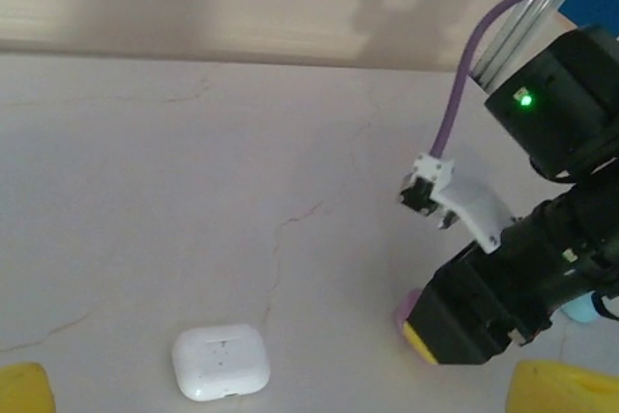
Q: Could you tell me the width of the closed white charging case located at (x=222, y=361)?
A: That'd be about 57 millimeters.
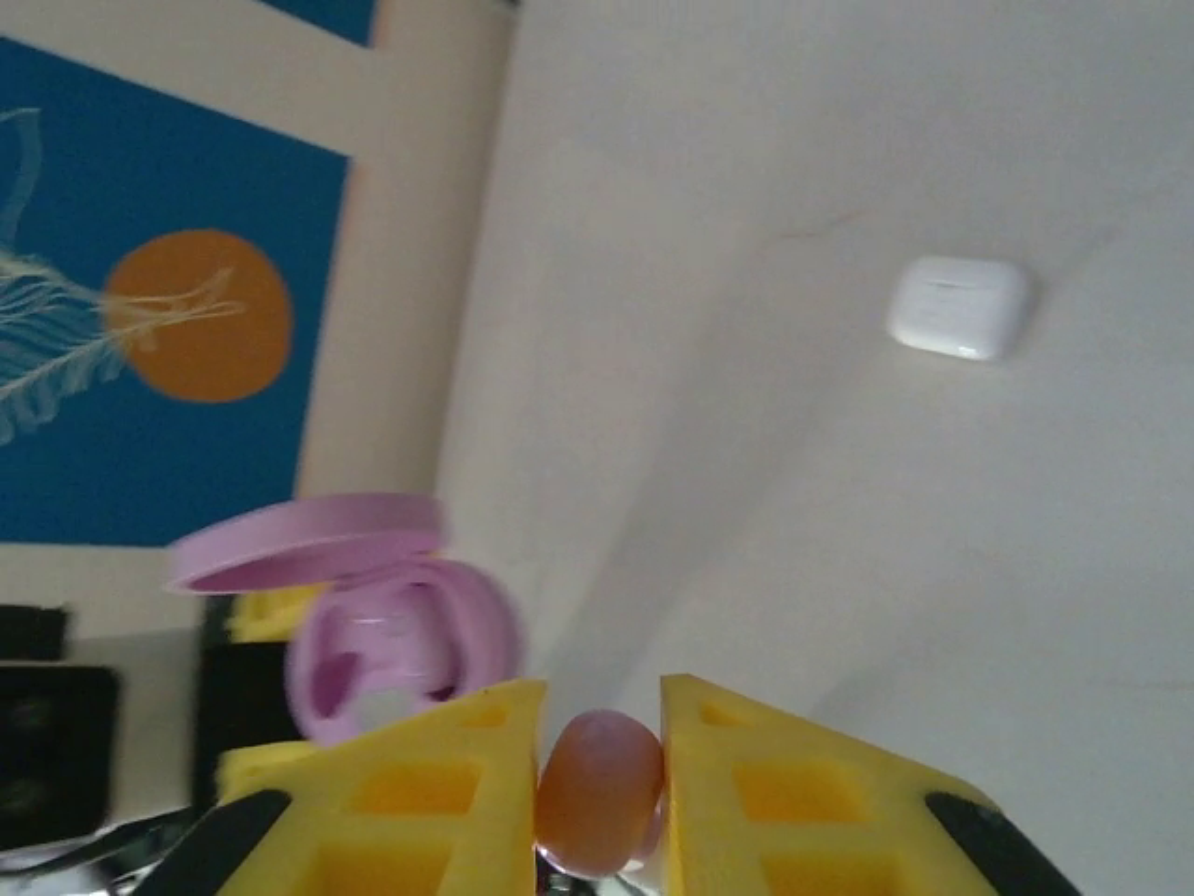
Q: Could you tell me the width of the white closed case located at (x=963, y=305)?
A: That'd be about 59 millimeters.
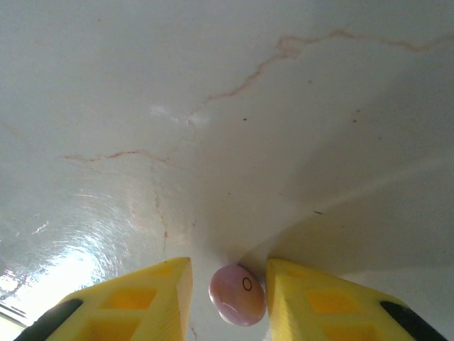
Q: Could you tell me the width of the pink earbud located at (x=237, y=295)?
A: That'd be about 16 millimeters.
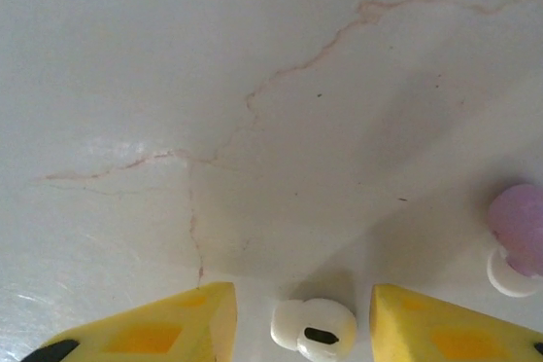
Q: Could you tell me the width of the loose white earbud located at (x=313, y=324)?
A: That'd be about 21 millimeters.
